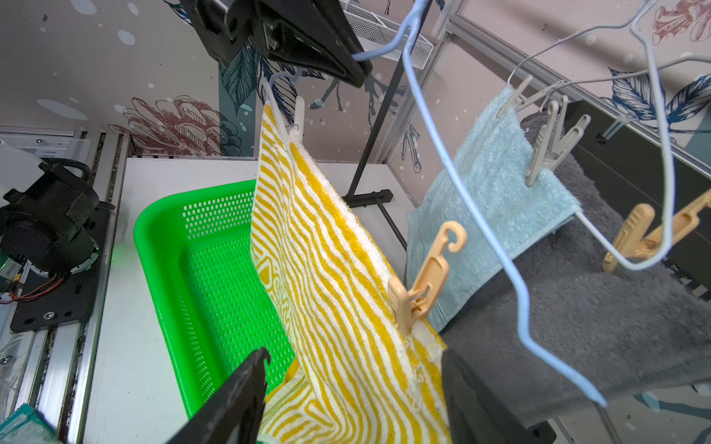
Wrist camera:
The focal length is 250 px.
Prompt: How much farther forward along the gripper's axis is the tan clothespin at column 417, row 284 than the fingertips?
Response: 5 cm

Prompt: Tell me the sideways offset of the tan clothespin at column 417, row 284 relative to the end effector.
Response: right by 3 cm

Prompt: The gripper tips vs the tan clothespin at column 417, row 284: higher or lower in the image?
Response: lower

